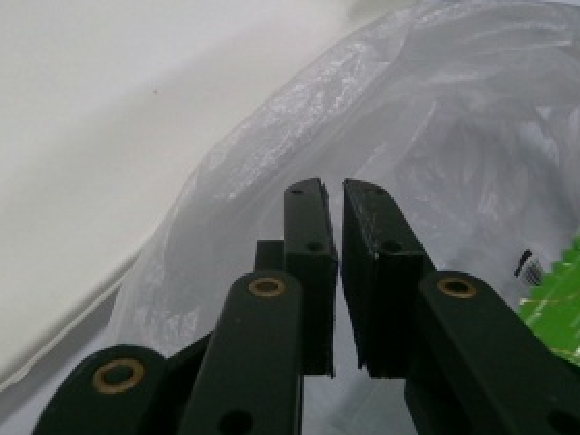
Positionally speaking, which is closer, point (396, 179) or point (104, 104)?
point (104, 104)

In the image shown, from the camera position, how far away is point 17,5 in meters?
0.165

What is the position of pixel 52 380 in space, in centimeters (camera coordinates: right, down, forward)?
(-6.8, 4.7, 12.9)

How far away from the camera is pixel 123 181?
158 mm

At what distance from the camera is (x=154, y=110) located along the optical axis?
172 millimetres

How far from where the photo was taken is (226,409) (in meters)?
0.050

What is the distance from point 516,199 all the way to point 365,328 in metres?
0.184

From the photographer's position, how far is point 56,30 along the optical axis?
168mm

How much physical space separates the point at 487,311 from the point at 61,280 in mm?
124

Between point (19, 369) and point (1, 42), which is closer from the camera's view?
point (19, 369)

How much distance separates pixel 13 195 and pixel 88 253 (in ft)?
0.098

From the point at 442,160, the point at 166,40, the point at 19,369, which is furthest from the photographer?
the point at 442,160

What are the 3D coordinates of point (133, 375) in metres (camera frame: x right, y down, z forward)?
(-0.021, 0.021, 0.059)

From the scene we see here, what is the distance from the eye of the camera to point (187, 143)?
17.3 centimetres

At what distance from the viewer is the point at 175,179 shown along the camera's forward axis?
0.544ft

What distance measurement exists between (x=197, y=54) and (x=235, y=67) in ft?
0.054

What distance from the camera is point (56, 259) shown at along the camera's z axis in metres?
0.142
